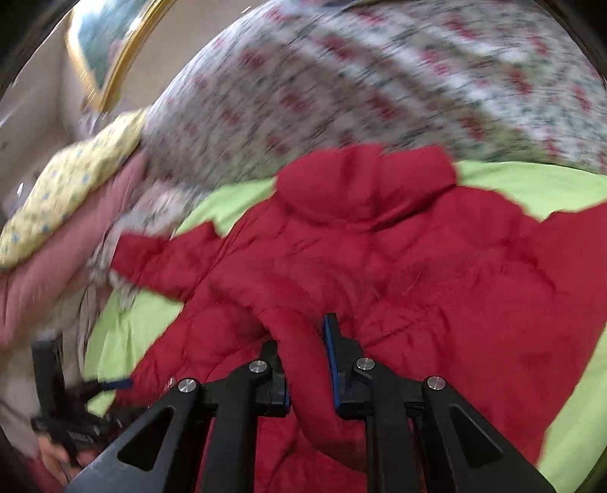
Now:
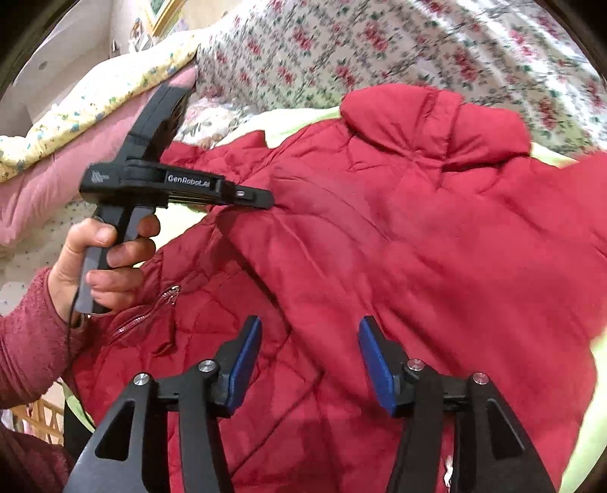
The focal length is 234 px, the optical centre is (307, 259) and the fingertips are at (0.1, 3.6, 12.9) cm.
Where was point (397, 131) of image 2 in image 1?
[326, 203]
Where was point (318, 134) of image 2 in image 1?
[258, 219]
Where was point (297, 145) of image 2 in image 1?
[244, 233]
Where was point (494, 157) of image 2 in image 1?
[420, 203]
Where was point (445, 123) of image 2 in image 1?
[367, 183]
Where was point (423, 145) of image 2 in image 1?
[351, 211]
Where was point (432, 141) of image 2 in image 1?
[358, 205]
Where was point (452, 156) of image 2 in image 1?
[379, 215]
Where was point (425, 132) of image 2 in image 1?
[350, 198]
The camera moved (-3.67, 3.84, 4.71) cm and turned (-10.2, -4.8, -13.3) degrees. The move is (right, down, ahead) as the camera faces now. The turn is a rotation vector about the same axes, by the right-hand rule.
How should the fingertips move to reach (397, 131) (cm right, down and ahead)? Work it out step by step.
In image 1: (326, 203)
Lens distortion: too large to triangulate
Depth ~ 24.1 cm
Right of the camera ~ 11.0 cm
Down from the camera ~ -15.7 cm
From the fingertips = (right, down, depth) - fingertips = (11.0, -15.7, 24.1) - (0.1, 3.6, 12.9) = (10.9, -19.3, 11.2) cm
Is that point where the fingertips would close? no
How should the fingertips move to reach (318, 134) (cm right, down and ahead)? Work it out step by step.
In image 1: (258, 219)
Lens distortion: too large to triangulate
Depth ~ 28.3 cm
Right of the camera ~ 1.4 cm
Down from the camera ~ -16.9 cm
From the fingertips = (right, down, depth) - fingertips = (1.4, -16.9, 28.3) - (0.1, 3.6, 12.9) = (1.3, -20.5, 15.4) cm
Is that point where the fingertips would close? no
